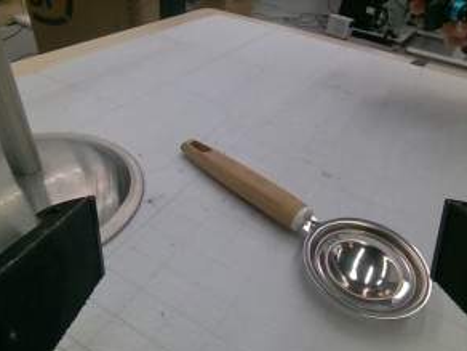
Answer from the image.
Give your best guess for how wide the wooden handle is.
0.7 inches
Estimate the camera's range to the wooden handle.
9.3 inches
